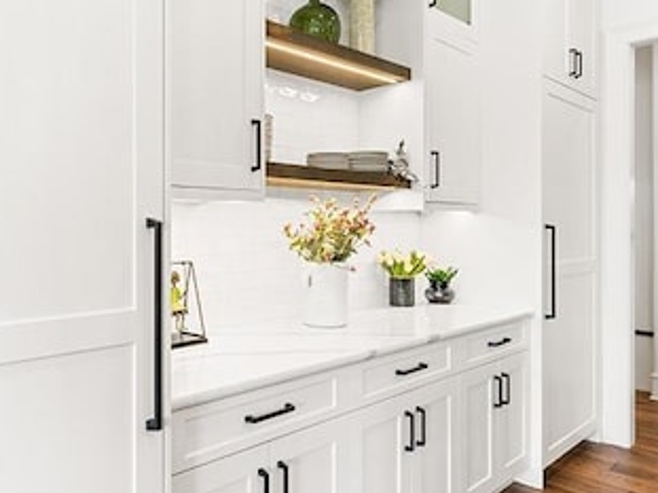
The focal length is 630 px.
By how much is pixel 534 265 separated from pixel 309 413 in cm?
171

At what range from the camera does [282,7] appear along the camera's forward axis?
8.67ft

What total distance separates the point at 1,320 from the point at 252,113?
3.53ft

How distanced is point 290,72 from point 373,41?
1.49 feet

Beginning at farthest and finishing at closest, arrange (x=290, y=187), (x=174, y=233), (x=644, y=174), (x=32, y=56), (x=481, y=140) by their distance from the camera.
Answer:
(x=644, y=174)
(x=481, y=140)
(x=290, y=187)
(x=174, y=233)
(x=32, y=56)

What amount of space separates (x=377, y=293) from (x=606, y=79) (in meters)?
1.90

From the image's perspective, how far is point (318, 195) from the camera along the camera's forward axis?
2849 millimetres

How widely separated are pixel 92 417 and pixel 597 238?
3.33 meters

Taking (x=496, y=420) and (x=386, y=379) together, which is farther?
(x=496, y=420)

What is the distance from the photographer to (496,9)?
3288mm

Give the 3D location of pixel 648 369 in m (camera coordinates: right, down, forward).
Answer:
(2.26, 0.88, 5.08)

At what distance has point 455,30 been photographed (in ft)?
10.1

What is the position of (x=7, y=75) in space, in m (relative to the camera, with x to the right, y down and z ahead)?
(-0.57, -0.31, 1.03)

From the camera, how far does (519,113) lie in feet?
10.5

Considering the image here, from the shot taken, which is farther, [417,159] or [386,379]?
[417,159]

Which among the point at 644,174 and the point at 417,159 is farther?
the point at 644,174

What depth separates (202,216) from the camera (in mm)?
2289

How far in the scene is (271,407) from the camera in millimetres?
1761

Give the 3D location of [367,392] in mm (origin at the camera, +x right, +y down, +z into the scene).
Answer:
(109, 473, 2125)

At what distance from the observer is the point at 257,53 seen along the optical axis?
6.21 ft

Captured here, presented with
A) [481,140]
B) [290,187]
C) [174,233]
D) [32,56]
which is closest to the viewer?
[32,56]

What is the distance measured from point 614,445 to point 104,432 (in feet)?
11.4

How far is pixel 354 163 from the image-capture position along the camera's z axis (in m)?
2.72
